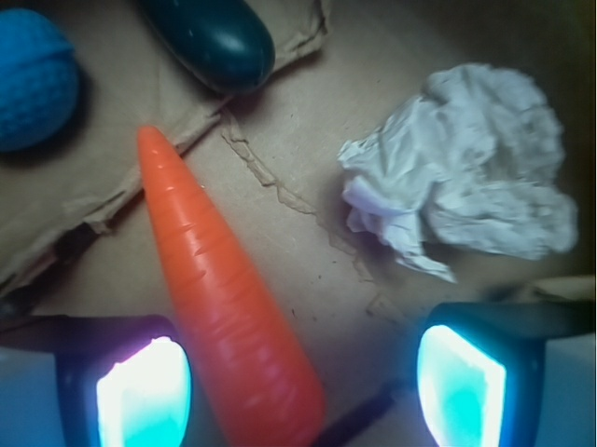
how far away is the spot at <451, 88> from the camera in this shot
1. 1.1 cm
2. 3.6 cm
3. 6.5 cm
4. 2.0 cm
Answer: 3.
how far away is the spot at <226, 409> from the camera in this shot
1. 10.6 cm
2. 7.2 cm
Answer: 2.
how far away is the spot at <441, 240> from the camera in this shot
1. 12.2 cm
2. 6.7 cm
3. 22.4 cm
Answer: 2.
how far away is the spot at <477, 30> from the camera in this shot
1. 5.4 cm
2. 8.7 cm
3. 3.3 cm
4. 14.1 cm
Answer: 2.
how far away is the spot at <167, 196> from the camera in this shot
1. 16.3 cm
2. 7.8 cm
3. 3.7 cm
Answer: 2.
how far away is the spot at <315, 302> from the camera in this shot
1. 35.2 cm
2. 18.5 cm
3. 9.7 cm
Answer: 3.
